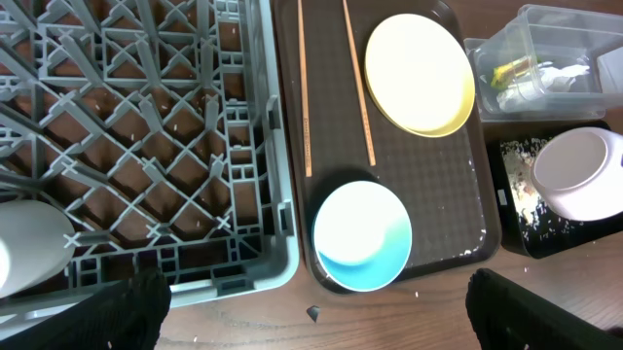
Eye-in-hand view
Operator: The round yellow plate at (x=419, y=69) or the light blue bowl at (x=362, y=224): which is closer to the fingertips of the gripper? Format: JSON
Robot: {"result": "light blue bowl"}
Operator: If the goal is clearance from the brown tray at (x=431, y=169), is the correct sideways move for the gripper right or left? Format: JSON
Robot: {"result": "left"}
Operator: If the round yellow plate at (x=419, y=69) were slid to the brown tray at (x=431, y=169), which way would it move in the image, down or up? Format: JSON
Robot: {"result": "down"}
